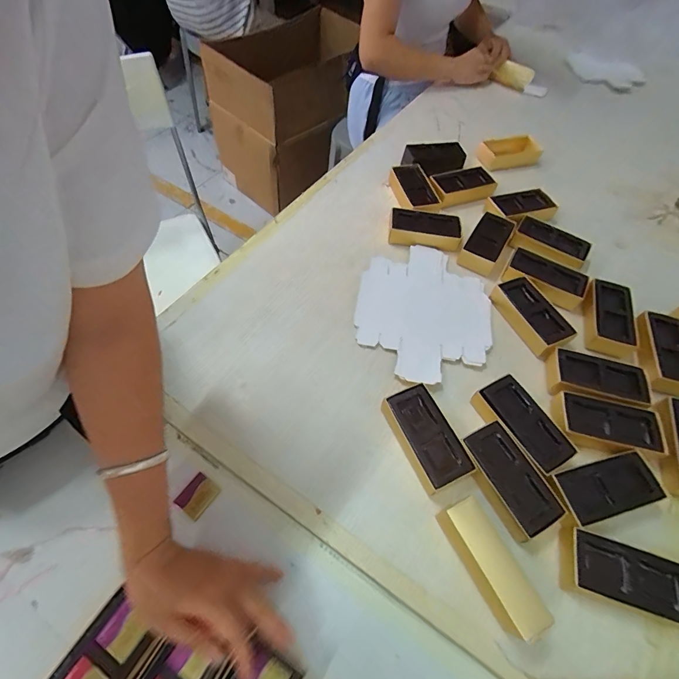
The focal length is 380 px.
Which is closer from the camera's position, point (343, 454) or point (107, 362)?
point (107, 362)

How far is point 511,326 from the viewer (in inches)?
21.66

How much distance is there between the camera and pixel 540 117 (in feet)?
2.701

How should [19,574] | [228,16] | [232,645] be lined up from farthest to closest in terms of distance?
[228,16], [19,574], [232,645]

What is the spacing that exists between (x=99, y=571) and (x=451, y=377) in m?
0.441

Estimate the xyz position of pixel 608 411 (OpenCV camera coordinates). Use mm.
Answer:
(318, 86, 447)

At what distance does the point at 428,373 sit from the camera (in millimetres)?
486

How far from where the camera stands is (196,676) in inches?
12.02

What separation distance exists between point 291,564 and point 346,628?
0.075 meters

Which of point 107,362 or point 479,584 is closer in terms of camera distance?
point 107,362

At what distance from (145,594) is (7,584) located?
0.523 ft

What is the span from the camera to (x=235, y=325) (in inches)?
20.64

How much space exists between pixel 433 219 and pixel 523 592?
516mm

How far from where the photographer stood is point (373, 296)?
1.833 ft

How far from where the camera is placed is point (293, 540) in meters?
0.390

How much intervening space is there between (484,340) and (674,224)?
1.724 feet

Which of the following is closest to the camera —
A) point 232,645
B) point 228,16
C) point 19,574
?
point 232,645

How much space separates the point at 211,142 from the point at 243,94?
0.652 meters

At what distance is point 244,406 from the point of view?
0.464m

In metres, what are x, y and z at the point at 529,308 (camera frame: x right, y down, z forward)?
(0.273, -0.045, 0.543)

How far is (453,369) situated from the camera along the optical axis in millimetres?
505

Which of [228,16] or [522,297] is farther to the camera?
[228,16]

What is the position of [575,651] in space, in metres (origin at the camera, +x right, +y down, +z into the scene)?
(0.218, 0.289, 0.350)
